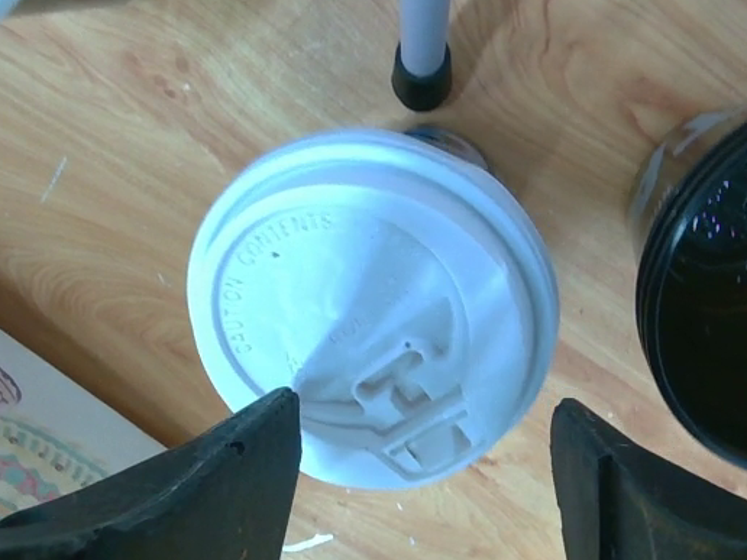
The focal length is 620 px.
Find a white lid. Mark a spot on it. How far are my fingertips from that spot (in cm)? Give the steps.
Where the fingertips would meet: at (423, 403), depth ≈ 14.9 cm
White lid: at (371, 281), depth ≈ 13.3 cm
Forward = object depth - fingertip depth = 13.3 - 14.9 = -1.6 cm
Right of the fingertips ≈ -1.1 cm
Down from the fingertips ≈ -2.8 cm
Distance = sqrt(forward^2 + right^2 + down^2) = sqrt((-1.6)^2 + (-1.1)^2 + (-2.8)^2) = 3.4 cm
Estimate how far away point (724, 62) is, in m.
0.205
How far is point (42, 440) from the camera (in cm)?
25.6
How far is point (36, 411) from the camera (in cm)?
25.8
